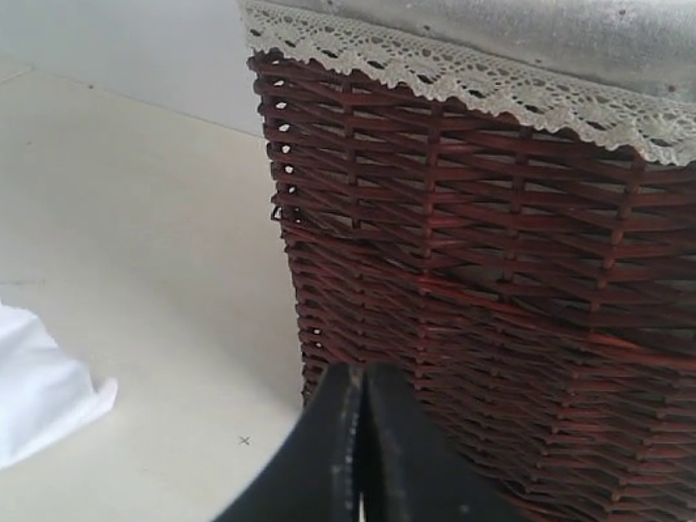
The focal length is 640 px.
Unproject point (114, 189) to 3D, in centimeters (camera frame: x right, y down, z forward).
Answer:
(-26.3, -8.1, 73.1)

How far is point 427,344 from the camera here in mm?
368

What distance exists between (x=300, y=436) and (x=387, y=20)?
0.685 feet

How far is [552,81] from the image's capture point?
236mm

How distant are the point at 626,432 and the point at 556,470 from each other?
68 millimetres

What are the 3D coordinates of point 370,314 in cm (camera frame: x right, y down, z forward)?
(1.4, 3.2, 38.3)

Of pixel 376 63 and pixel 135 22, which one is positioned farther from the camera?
pixel 135 22

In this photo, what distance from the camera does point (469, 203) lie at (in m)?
0.29

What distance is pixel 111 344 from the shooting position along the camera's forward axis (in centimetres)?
56.4

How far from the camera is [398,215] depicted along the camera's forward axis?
0.32m

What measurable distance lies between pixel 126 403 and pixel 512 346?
0.33m

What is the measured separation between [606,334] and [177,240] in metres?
0.47

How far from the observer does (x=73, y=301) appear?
1.976 feet

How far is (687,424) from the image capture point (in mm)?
312

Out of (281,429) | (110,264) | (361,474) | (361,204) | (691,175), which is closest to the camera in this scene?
(361,474)

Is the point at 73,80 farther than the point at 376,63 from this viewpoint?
Yes

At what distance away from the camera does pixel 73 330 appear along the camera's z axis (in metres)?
0.58

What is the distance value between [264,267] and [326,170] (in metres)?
0.31

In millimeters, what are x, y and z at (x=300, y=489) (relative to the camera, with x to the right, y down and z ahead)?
(-6, 27, 78)

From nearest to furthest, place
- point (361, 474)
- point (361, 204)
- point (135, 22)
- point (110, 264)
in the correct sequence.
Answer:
point (361, 474) < point (361, 204) < point (110, 264) < point (135, 22)

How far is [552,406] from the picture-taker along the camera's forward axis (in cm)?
34.7

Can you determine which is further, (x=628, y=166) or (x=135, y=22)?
(x=135, y=22)

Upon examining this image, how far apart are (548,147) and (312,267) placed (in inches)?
7.12
